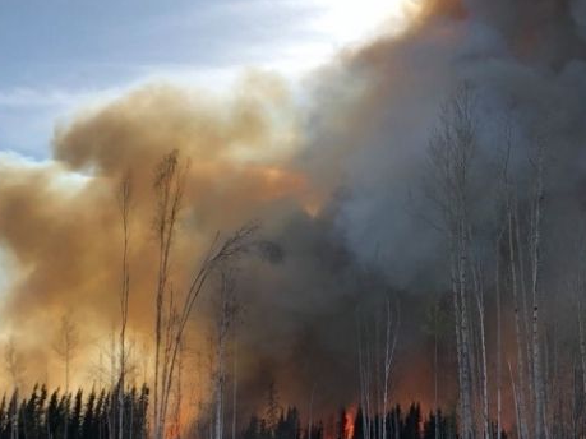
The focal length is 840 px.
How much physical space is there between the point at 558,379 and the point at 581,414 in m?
6.48

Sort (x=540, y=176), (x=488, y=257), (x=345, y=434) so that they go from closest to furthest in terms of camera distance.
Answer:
(x=540, y=176)
(x=488, y=257)
(x=345, y=434)

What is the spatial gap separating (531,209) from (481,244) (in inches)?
339

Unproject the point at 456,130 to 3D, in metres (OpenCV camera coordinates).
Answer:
(4.75, -2.57, 24.08)

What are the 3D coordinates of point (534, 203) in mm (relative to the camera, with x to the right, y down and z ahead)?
(7719, -492, 26326)

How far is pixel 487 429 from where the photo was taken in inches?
791

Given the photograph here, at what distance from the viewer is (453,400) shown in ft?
175

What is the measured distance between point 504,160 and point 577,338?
1927cm

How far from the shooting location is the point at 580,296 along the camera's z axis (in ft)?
119

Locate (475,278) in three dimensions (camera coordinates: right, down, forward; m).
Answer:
(5.21, 1.71, 23.75)

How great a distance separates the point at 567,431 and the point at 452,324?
13.2 m

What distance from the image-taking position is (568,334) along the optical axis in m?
43.5

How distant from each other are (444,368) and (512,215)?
25401 mm

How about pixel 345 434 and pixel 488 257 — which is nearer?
pixel 488 257

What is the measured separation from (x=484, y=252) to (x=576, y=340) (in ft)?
40.1

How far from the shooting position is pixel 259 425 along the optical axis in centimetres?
7185

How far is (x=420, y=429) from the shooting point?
235 feet

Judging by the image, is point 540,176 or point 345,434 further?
point 345,434

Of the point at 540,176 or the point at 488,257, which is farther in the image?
the point at 488,257

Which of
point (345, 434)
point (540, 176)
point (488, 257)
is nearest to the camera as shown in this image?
point (540, 176)

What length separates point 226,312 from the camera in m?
37.1

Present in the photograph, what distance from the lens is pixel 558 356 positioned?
47.5 meters

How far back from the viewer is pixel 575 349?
4343 cm
